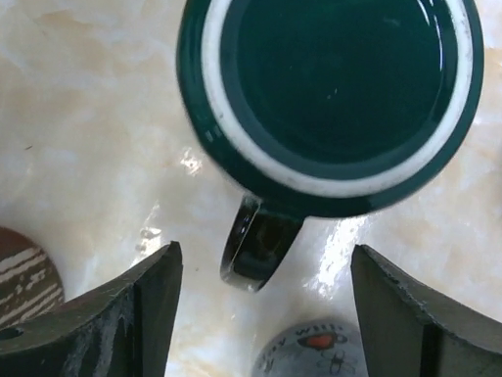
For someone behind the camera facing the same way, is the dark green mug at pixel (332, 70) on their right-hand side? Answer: yes
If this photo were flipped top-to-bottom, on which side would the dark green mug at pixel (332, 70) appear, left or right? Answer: right
